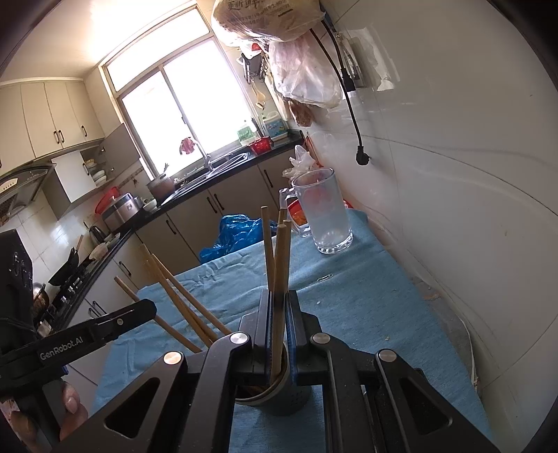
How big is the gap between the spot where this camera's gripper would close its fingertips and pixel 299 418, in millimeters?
183

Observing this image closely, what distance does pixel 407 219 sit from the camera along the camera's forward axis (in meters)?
0.449

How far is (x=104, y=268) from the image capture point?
1.015 meters

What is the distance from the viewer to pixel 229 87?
58.61 inches

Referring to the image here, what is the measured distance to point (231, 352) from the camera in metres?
0.070

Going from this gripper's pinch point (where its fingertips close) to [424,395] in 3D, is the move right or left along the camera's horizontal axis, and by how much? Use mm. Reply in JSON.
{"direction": "right", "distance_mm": 46}

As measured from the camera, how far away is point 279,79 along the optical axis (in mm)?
450

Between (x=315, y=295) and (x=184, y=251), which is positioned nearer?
(x=315, y=295)

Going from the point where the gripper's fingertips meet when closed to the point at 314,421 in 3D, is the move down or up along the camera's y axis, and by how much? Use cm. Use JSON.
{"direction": "down", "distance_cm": 17.0}

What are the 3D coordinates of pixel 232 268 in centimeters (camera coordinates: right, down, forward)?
(-10.0, 6.6, 50.0)

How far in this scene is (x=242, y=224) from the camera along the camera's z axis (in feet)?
2.798

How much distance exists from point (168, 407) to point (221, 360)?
0.027 m

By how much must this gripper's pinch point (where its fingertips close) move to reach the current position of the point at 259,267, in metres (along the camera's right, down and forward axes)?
(-0.033, 0.021, 0.334)

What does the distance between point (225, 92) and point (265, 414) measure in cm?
204.2

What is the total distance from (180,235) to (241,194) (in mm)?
553

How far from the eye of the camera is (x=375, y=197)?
23.46 inches

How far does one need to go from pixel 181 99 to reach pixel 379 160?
6.063 ft

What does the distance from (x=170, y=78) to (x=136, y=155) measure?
2.624ft

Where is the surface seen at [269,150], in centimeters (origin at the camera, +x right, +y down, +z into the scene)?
(-3.3, -59.4, 130.9)

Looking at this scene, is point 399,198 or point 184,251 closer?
point 399,198

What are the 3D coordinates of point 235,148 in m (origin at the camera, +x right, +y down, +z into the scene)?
(-0.345, -0.820, 1.760)

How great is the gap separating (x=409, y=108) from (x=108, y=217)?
1.874 meters

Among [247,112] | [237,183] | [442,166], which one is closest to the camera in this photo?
[442,166]

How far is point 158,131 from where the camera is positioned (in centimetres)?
160.4

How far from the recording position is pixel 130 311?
0.133 metres

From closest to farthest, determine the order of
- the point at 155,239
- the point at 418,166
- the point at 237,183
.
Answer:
the point at 418,166 < the point at 237,183 < the point at 155,239

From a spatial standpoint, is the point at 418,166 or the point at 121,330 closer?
the point at 121,330
